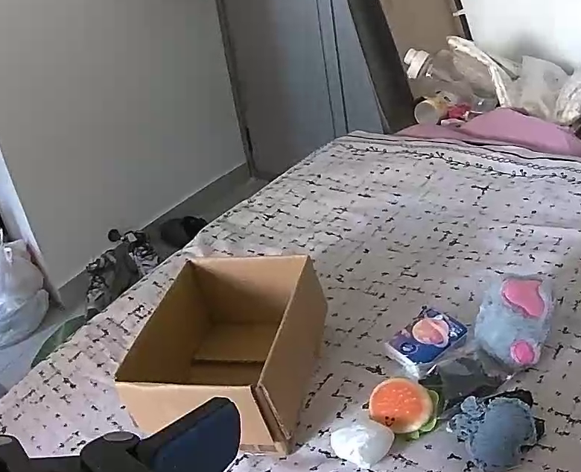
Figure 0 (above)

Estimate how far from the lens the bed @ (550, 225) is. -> 27.2 inches
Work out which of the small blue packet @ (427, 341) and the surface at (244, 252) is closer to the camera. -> The small blue packet @ (427, 341)
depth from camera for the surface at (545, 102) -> 40.6 inches
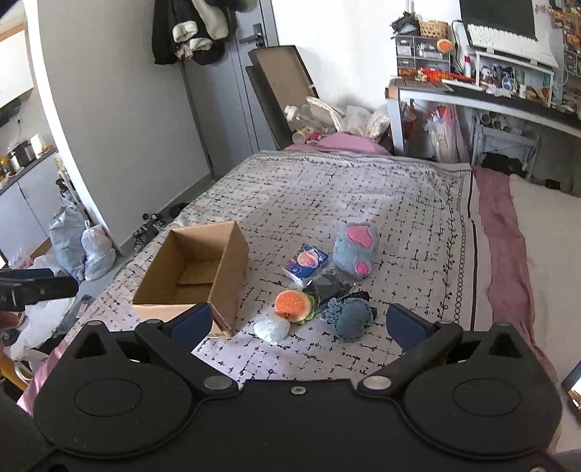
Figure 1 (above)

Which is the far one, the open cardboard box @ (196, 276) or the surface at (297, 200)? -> The surface at (297, 200)
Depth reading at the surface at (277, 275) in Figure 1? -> 19.6 inches
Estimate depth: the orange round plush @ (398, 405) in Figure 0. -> 18.0 inches
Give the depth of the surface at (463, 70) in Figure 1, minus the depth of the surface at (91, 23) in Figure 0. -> -30.7 inches
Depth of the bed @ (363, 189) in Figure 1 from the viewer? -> 26.4 inches
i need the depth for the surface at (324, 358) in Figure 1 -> 13.9 inches
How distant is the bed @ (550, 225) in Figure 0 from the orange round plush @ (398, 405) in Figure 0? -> 15.1 inches
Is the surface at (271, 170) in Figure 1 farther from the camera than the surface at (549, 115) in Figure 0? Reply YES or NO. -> NO
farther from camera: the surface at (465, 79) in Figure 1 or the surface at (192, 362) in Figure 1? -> The surface at (465, 79) in Figure 1
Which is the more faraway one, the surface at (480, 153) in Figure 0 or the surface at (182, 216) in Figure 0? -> The surface at (182, 216) in Figure 0
